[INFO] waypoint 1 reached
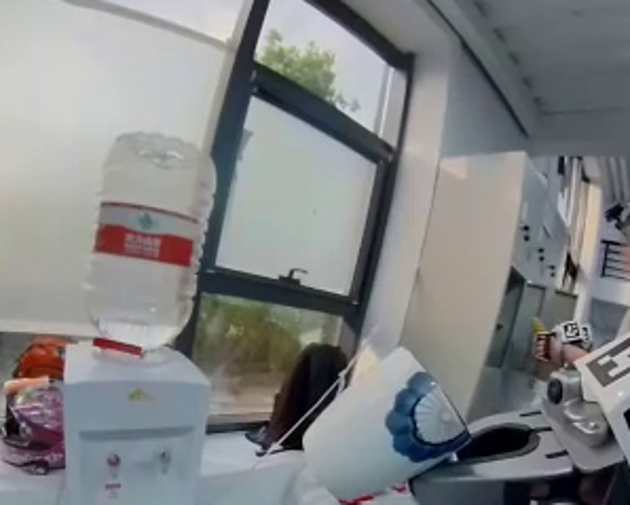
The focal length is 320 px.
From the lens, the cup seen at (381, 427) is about sixteen centimetres away.
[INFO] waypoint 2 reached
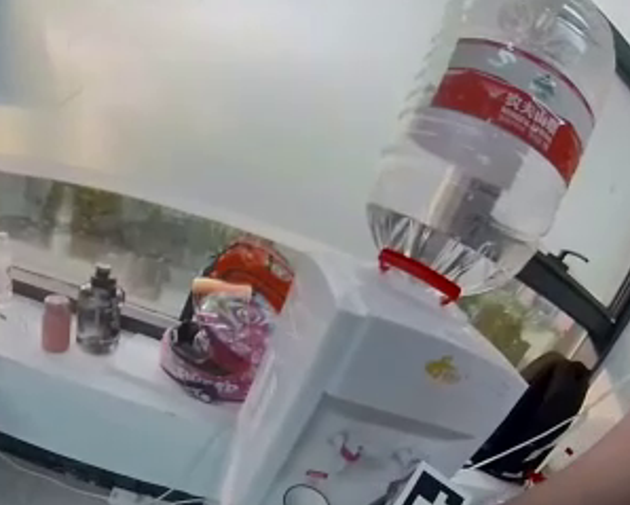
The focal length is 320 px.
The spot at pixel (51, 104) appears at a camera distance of seventy-seven centimetres.
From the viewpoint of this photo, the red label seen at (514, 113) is thirty-three centimetres away.
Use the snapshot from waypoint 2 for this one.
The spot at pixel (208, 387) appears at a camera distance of sixty-seven centimetres.
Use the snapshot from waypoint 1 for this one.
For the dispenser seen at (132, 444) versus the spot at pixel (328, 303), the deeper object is the spot at pixel (328, 303).
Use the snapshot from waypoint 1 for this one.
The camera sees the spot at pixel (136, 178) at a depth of fifty-eight centimetres.
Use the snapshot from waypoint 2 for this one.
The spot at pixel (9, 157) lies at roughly seventy-six centimetres from the camera.
